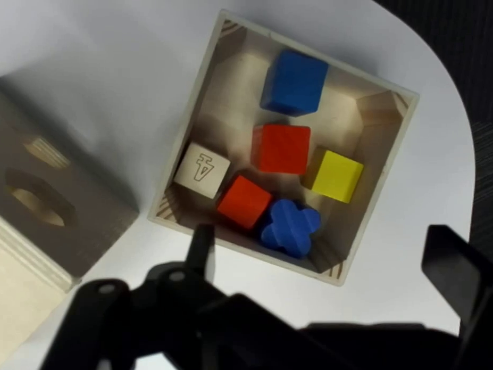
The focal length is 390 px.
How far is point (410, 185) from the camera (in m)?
0.316
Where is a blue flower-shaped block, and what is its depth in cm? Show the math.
Position in the image: (291, 229)
Opposite edges: (265, 218), (310, 237)
Size in pixels = √((310 - 265)² + (237 - 218)²) = 49 px
Actual size ≈ 3.3 cm
Distance = focal length · actual size / size in pixels = 390 · 3.3 / 49 = 26.3 cm
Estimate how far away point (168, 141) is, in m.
0.295
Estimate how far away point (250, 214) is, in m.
0.271
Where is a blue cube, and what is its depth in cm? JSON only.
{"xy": [296, 82], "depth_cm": 23.7}
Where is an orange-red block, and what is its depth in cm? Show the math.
Position in the image: (285, 150)
Opposite edges: (279, 172), (282, 124)
Size in pixels = √((282 - 279)² + (172 - 124)²) = 48 px
Actual size ≈ 2.9 cm
Distance = focal length · actual size / size in pixels = 390 · 2.9 / 48 = 23.6 cm
